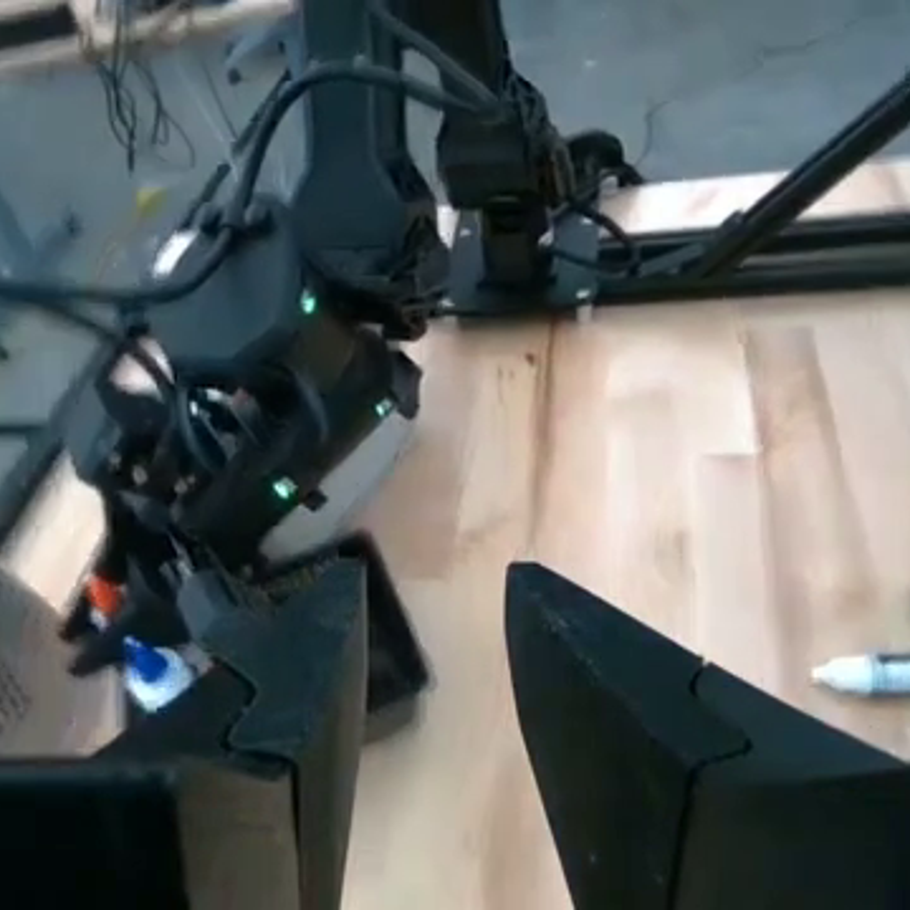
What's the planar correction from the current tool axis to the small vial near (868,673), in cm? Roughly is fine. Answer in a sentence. In the gripper frame, pointing the fingers straight at the small vial near (868,673) calls for a shift of 23 cm to the right and 17 cm down.
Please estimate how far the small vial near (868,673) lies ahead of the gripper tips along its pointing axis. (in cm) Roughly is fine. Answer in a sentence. The approach-axis offset between the TCP and the small vial near (868,673) is 23 cm.
